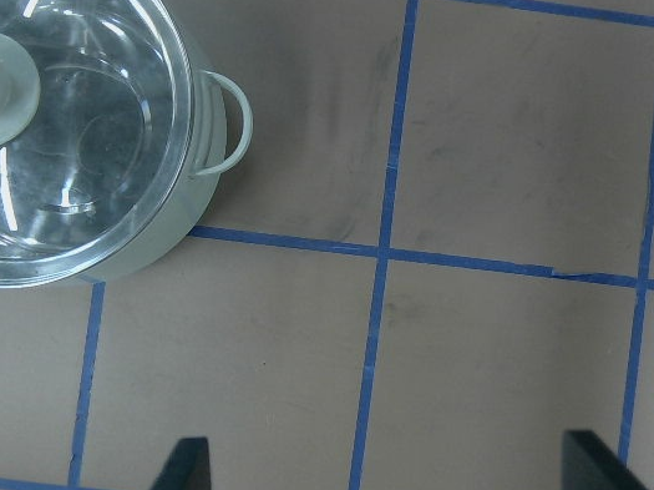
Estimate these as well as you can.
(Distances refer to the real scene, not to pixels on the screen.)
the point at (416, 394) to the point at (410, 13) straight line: 34.0 centimeters
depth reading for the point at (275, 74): 50.8 centimeters
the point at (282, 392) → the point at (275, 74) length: 28.1 centimeters
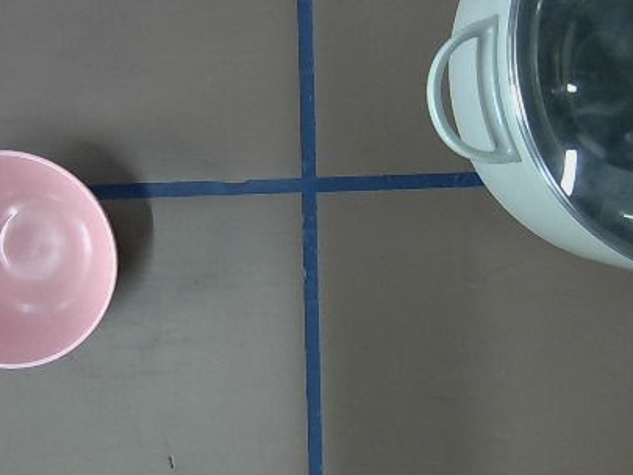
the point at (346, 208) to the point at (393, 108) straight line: 7.3 centimeters
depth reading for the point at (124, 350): 49.8 centimeters
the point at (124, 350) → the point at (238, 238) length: 11.3 centimeters
